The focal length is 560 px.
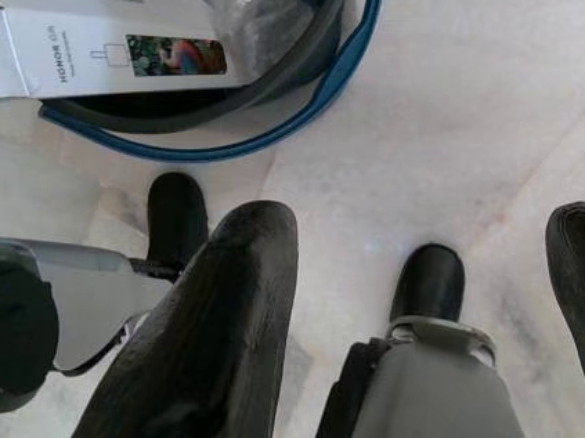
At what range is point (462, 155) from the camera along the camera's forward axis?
584 mm

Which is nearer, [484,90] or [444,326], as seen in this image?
[444,326]

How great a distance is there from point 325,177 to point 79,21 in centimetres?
30.2

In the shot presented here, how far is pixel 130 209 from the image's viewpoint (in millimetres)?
676

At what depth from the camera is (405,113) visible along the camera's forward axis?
0.591 meters

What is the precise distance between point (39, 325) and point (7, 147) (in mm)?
463

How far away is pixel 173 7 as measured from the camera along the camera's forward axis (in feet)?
1.571

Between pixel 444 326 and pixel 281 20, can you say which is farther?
pixel 281 20

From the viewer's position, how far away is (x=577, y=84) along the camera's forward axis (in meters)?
0.557

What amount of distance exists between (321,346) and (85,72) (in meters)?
0.389

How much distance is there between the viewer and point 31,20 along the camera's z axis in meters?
0.371

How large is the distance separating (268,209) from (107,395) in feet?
0.134

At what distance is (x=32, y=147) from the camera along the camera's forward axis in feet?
2.286

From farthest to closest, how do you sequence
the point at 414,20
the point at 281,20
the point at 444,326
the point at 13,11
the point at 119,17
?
the point at 414,20, the point at 281,20, the point at 119,17, the point at 13,11, the point at 444,326

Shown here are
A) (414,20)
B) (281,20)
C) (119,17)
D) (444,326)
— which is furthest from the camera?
(414,20)

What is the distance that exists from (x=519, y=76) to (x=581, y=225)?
541 millimetres

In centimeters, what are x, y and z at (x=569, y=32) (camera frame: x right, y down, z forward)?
(29.0, -19.6, 55.3)

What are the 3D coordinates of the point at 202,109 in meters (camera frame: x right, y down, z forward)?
(-0.063, -0.076, 0.392)

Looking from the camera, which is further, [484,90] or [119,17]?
[484,90]

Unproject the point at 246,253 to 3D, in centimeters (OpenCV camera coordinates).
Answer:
(-0.6, 0.5, 7.6)

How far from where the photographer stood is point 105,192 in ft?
2.234

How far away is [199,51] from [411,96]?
23.4 centimetres

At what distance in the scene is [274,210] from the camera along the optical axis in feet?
0.311
